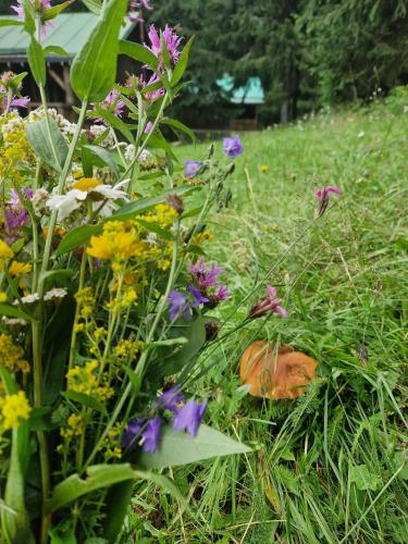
How far into the scene is the purple flower located at (268, 305), counting from the camera?
A: 136 cm
B: 205 cm
C: 91 cm
D: 60 cm
Answer: D: 60 cm
At what distance from the camera does the spot at (298, 381) appear?
A: 46 cm
B: 99 cm
C: 463 cm
D: 214 cm
Answer: B: 99 cm
Is the spot at (310, 420) nearer to the point the photo was taken from than the magenta flower located at (168, 40)?
A: No
B: Yes
Answer: A: No
The orange mushroom vs the green leaf located at (102, 482): is the first one farther from the camera?
A: Yes
B: No
Answer: A: Yes
distance the orange mushroom located at (275, 370) and the spot at (298, 381)
A: 4 cm
B: 3 cm
Answer: B: 3 cm
